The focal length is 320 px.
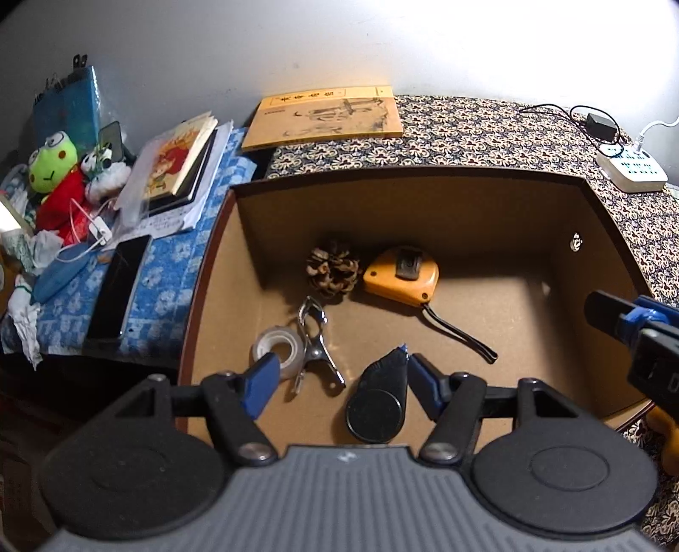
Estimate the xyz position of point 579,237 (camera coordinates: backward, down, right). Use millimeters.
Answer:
(-239, -43, 218)

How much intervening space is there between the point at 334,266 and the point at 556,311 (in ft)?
0.731

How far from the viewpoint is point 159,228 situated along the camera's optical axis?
1.270ft

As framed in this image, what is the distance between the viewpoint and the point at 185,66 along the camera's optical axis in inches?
17.34

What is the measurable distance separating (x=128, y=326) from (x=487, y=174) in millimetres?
408

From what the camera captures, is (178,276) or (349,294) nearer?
(349,294)

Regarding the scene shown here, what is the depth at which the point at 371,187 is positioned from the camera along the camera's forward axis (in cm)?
23.8

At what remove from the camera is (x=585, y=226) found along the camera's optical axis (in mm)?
227

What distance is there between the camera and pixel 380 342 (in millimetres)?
265

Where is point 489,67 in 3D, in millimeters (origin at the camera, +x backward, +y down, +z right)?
(-457, -408, 266)

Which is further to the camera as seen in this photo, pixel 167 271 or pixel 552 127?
pixel 552 127

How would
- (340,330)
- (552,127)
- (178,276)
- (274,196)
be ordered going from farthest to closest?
1. (552,127)
2. (178,276)
3. (340,330)
4. (274,196)

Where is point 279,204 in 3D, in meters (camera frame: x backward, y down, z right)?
(-0.246, -0.063, -0.056)

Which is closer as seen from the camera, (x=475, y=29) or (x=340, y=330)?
(x=340, y=330)

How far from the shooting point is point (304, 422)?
0.233 meters

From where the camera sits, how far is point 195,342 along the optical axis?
0.171 metres

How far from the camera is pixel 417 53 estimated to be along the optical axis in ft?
1.491

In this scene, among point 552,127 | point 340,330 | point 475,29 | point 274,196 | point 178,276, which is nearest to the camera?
point 274,196

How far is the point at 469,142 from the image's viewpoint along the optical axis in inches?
16.64

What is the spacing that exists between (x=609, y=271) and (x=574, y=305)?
6.3 centimetres

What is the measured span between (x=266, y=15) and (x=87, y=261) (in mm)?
507

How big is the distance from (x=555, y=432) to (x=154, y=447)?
0.093 m

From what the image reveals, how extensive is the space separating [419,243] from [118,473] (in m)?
0.284
